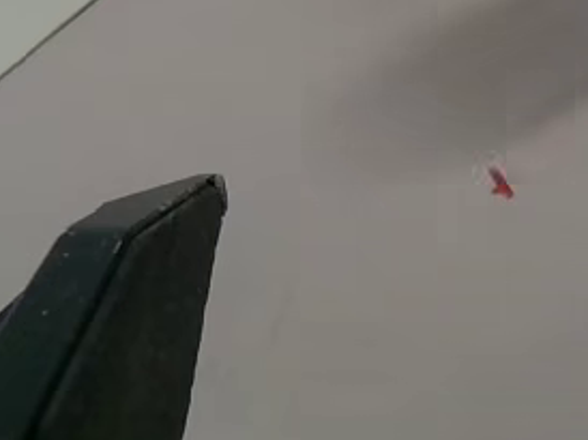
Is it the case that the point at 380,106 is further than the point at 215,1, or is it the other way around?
the point at 215,1

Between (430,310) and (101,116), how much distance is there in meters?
0.159

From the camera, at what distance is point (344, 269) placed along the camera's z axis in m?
0.272

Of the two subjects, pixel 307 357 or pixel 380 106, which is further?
pixel 380 106

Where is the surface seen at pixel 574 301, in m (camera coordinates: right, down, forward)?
(0.084, 0.025, 0.250)

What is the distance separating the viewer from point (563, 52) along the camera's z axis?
32.8 centimetres

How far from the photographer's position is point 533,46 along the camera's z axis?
0.333 m

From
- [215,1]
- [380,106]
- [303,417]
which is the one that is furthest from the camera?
[215,1]

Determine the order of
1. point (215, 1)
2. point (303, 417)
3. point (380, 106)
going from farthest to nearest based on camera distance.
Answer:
point (215, 1), point (380, 106), point (303, 417)

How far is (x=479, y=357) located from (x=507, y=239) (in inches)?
1.78

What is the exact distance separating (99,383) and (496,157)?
242 mm

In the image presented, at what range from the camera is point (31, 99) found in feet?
1.171

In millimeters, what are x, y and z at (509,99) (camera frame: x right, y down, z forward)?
(82, -46, 314)

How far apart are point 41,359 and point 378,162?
241mm

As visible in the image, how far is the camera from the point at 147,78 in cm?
35.5

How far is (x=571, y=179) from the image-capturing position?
0.283m

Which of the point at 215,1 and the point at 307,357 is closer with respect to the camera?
the point at 307,357

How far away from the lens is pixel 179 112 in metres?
0.337

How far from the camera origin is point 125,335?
7.6 centimetres

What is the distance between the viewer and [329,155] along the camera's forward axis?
0.308m

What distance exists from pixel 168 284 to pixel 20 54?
12.51 inches

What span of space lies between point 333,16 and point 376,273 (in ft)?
0.474

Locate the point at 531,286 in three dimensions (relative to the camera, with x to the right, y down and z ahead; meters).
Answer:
(0.073, 0.021, 0.256)
